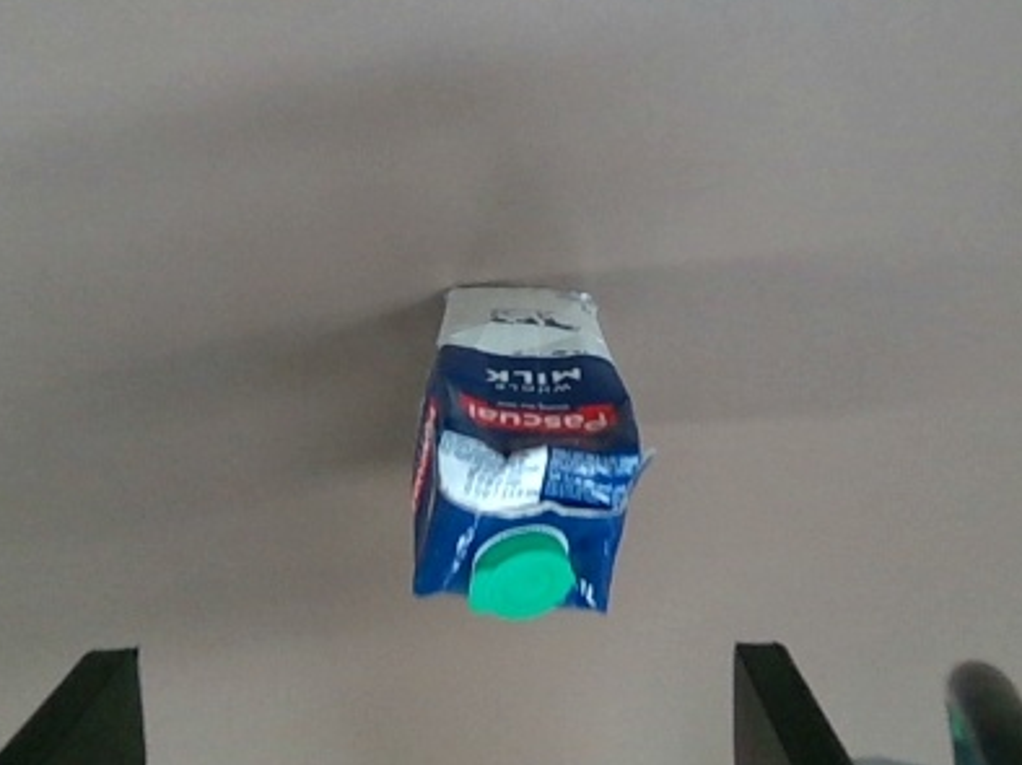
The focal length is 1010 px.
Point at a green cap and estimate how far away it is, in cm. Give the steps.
Position in the image: (525, 576)
Endpoints: (471, 585), (570, 565)
Apparent size = √((570 − 471)² + (585 − 565)²) = 101 px
Real size ≈ 3.2 cm
Depth = focal length × real size ÷ apparent size = 1010 × 3.2 ÷ 101 = 32.0 cm
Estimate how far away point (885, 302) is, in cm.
51.0
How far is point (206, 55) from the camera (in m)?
0.474
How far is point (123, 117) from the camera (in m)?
0.484
